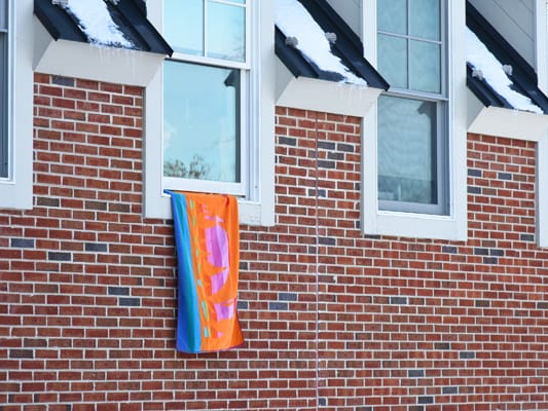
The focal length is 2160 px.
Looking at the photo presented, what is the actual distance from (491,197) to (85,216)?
5.05 meters

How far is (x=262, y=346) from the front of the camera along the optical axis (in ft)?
50.1

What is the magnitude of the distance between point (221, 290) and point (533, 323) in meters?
4.25

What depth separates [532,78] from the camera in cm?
1886

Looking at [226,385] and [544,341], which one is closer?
[226,385]

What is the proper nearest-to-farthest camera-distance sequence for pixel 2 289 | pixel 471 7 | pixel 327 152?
pixel 2 289, pixel 327 152, pixel 471 7

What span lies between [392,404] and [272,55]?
113 inches

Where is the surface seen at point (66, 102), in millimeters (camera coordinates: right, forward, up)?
(-1337, 13912, 665)

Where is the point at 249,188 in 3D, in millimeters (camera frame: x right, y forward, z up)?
(-177, 15517, 122)

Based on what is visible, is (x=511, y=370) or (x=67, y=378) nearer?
(x=67, y=378)

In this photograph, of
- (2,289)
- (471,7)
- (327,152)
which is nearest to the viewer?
(2,289)

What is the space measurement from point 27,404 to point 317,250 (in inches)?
130

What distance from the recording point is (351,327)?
16.2 meters

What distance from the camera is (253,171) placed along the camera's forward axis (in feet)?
50.9

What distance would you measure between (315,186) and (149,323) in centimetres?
223

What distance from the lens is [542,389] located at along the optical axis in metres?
18.3

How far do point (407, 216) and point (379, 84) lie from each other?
1.20 metres

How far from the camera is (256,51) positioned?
15.7m

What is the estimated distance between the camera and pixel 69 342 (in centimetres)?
1367

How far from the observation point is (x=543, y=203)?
18.5 m

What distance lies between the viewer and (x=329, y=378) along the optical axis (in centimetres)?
1585

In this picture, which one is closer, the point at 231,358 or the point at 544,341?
the point at 231,358

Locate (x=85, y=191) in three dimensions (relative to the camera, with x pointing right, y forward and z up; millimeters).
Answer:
(-1218, 13989, 90)
